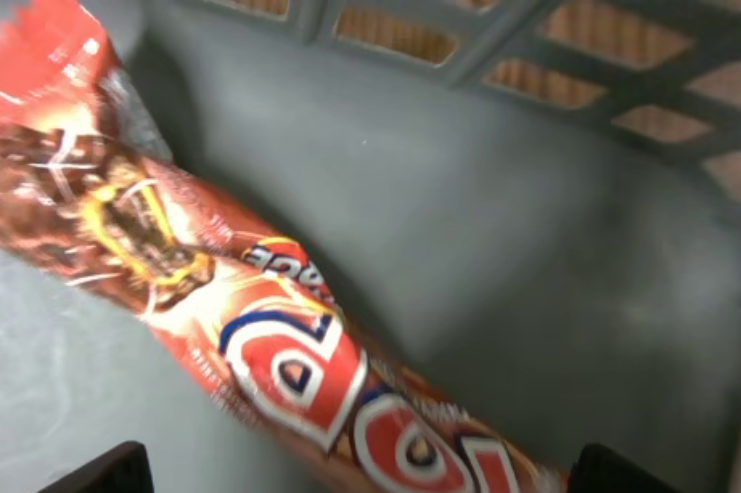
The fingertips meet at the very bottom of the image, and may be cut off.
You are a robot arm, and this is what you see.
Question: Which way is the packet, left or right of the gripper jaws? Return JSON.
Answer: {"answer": "left"}

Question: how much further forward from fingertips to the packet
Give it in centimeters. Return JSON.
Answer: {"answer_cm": 2.6}

